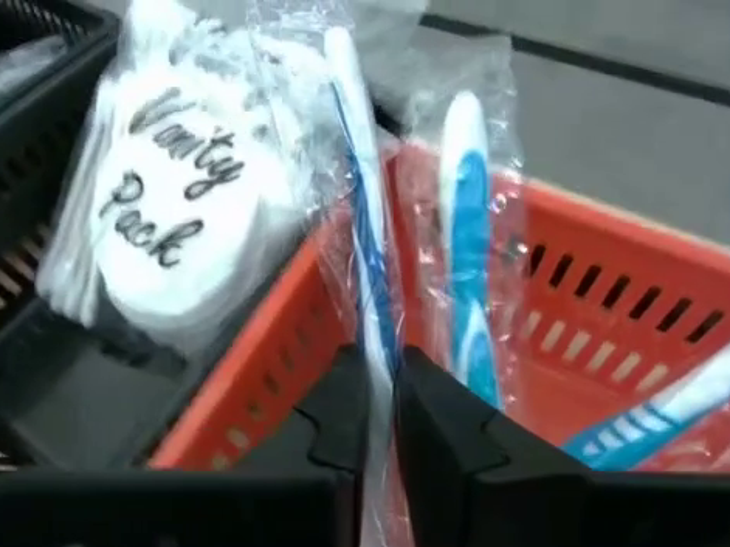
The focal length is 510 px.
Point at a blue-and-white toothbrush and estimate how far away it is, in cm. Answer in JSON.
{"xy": [464, 177], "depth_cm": 11.4}
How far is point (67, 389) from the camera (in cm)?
16.2
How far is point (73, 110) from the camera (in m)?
0.17
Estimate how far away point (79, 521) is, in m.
0.04
